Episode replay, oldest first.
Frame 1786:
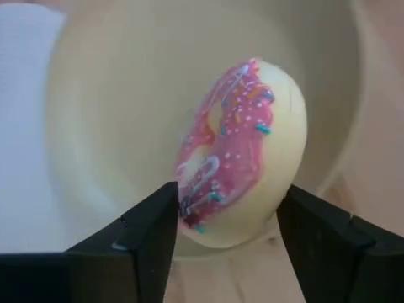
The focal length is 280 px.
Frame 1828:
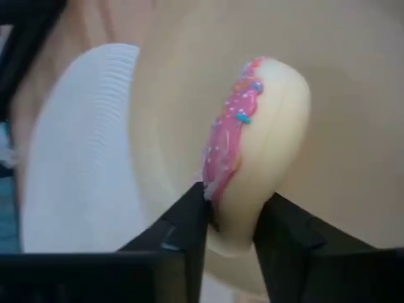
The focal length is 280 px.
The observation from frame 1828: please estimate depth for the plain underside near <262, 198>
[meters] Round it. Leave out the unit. 0.09
